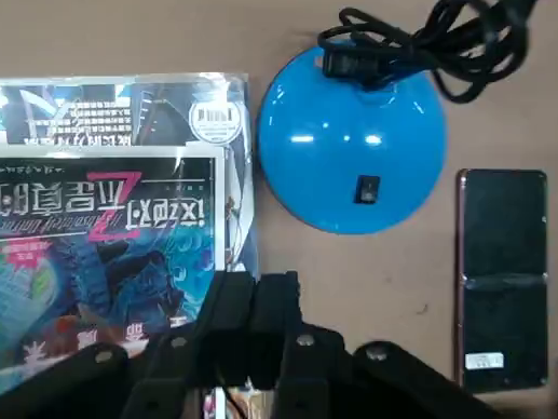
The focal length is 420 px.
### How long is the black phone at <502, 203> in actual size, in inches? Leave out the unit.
6.6

